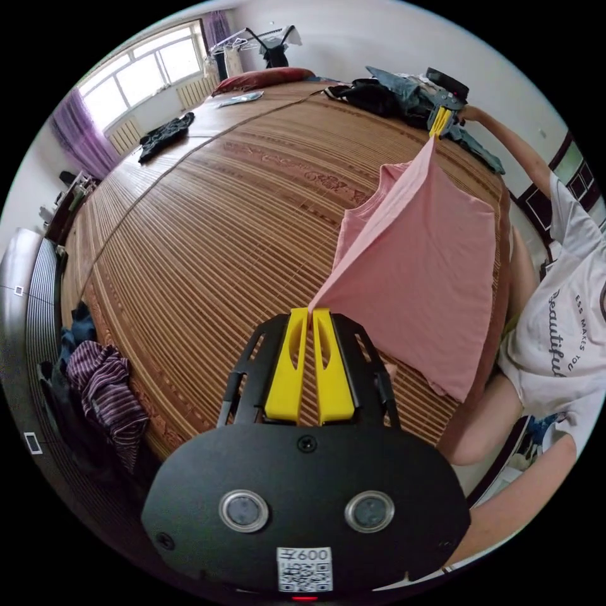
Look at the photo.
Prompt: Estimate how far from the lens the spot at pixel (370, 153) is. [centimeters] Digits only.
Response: 37.6

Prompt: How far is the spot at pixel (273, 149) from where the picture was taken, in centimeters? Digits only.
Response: 37.3

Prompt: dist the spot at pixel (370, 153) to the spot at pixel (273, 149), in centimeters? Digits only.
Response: 27.7

